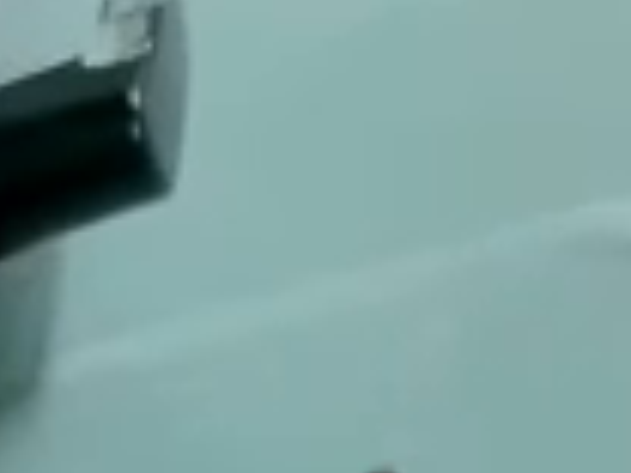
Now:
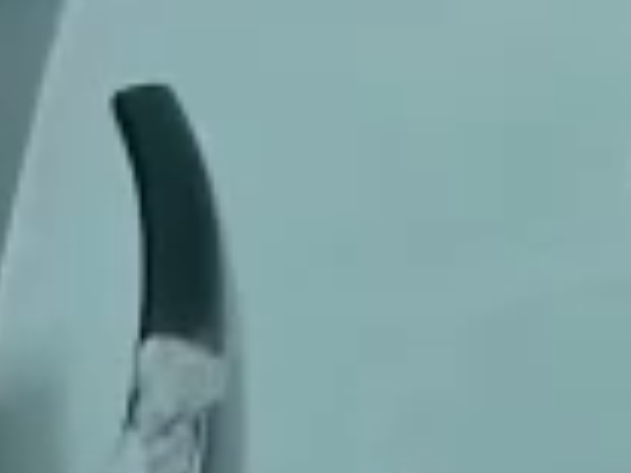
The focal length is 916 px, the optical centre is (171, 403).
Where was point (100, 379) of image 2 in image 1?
hidden
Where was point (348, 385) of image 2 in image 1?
[286, 85]
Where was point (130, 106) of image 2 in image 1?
out of view
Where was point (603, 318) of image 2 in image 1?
[494, 25]
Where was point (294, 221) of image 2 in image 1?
out of view
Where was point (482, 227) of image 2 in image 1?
out of view
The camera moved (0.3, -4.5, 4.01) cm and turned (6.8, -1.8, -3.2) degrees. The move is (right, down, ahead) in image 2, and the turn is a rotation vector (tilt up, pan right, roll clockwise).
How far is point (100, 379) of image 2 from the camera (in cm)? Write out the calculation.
Match in image 1: hidden, so can't triangulate
Estimated depth ≈ 20.0 cm
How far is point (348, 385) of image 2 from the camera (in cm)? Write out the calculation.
Match in image 1: (286, 85)
Lens distortion: too large to triangulate
Estimated depth ≈ 17.9 cm
